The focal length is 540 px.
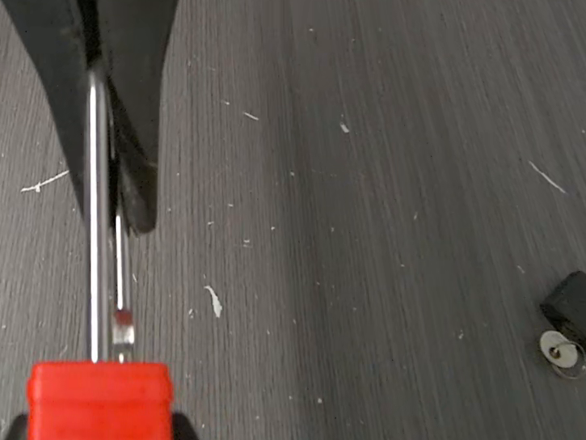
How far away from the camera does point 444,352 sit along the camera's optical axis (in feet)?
1.105

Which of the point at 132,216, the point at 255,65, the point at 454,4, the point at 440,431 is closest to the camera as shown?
the point at 132,216

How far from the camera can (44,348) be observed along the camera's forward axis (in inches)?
10.67

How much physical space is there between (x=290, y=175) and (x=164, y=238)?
85 millimetres

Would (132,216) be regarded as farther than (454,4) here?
No

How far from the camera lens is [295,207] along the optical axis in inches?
13.38

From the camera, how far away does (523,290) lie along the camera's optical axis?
36.3cm

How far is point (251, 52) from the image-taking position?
1.210ft

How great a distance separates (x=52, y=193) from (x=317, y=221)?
155 mm

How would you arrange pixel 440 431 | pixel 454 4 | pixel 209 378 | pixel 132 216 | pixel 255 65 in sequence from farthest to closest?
pixel 454 4
pixel 255 65
pixel 440 431
pixel 209 378
pixel 132 216

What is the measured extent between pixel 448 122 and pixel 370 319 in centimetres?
13.4

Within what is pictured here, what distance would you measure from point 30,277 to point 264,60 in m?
0.201

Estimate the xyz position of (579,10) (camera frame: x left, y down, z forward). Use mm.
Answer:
(-188, -140, 453)

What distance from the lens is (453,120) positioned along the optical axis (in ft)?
1.284

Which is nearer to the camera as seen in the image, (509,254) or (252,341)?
(252,341)

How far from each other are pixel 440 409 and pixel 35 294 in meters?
0.210

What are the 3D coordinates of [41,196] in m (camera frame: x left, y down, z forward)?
(0.143, -0.010, 0.295)

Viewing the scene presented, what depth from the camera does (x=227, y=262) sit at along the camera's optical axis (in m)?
0.316

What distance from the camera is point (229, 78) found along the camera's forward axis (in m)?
0.358

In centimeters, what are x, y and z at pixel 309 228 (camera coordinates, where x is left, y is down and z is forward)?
(-0.7, 0.4, 33.8)

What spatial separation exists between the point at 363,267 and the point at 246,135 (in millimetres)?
95

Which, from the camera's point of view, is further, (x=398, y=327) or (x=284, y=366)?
(x=398, y=327)

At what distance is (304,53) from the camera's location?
38.0 centimetres
